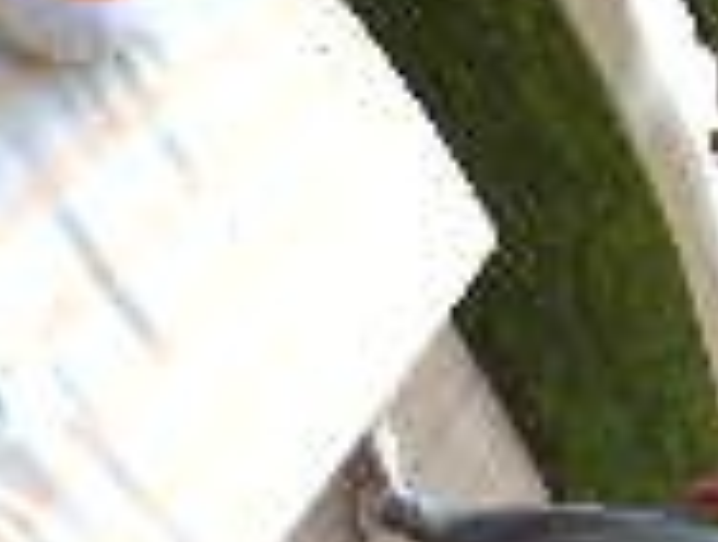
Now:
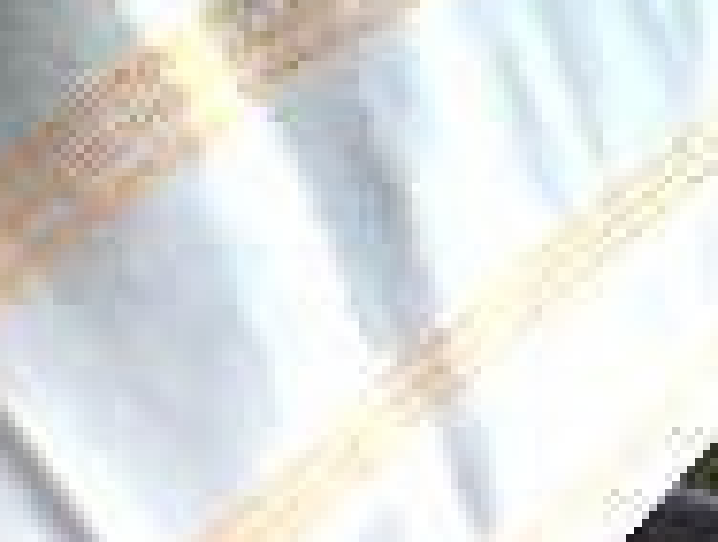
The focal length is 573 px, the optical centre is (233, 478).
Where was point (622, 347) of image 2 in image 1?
[228, 478]
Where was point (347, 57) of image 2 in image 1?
[104, 438]
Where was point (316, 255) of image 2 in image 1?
[108, 485]
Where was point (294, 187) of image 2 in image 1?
[98, 472]
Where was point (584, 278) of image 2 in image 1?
[198, 463]
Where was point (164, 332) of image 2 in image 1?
[75, 512]
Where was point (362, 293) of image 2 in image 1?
[123, 491]
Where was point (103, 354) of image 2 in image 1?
[63, 520]
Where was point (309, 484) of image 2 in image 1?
out of view
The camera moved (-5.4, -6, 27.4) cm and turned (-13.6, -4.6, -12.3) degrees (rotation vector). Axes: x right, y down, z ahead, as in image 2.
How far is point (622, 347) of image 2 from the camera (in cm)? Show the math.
In image 1: (228, 478)
Lens distortion: too large to triangulate
Depth by eye ≈ 11.9 cm
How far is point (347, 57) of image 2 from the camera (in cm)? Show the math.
In image 1: (104, 438)
Lens distortion: too large to triangulate
Depth by eye ≈ 7.2 cm
